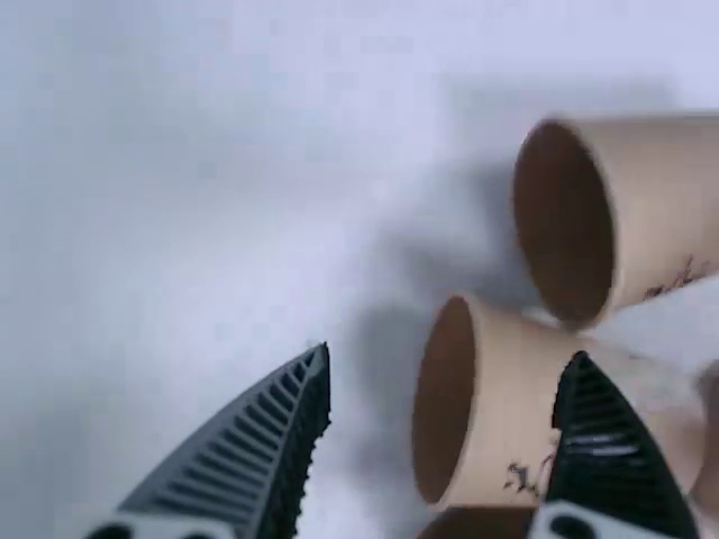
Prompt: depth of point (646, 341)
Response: 8.9 inches.

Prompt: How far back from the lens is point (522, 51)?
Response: 9.2 inches.

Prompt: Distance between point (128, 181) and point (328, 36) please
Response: 4.5 inches.

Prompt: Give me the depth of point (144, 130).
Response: 9.4 inches.

